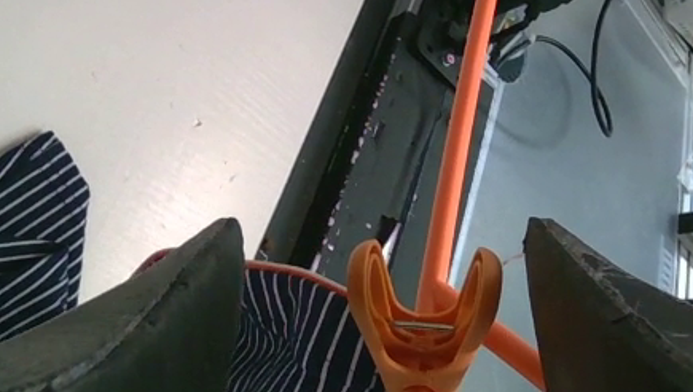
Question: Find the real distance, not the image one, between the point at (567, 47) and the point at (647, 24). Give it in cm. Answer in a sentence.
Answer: The distance of the point at (567, 47) from the point at (647, 24) is about 25.6 centimeters.

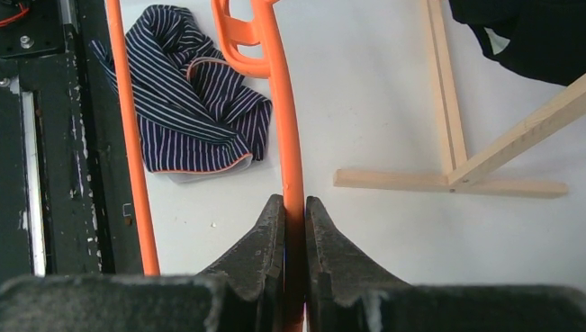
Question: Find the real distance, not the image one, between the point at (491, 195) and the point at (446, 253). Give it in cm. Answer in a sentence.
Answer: The distance of the point at (491, 195) from the point at (446, 253) is about 9.4 centimeters.

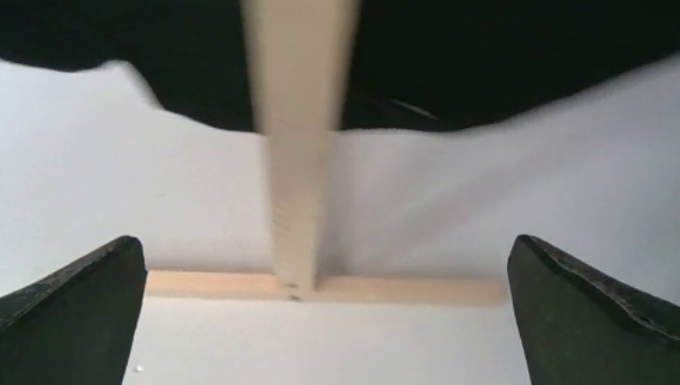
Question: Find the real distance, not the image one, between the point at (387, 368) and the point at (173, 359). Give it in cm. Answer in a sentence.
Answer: The distance of the point at (387, 368) from the point at (173, 359) is about 13.4 centimeters.

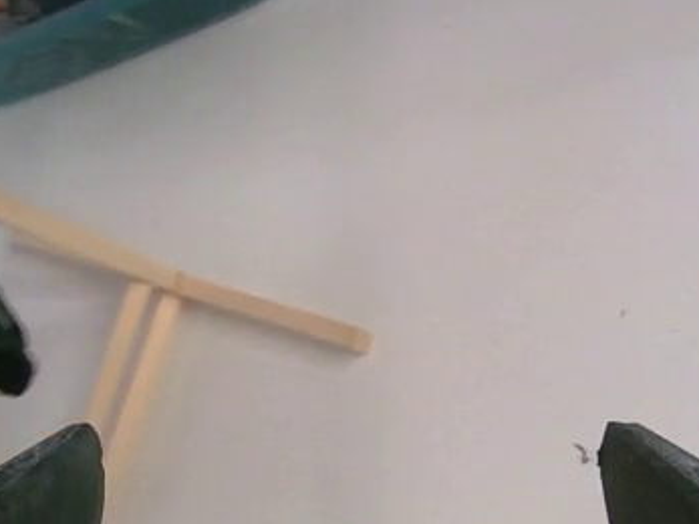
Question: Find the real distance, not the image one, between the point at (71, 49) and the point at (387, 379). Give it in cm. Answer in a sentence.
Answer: The distance of the point at (71, 49) from the point at (387, 379) is about 31.4 centimeters.

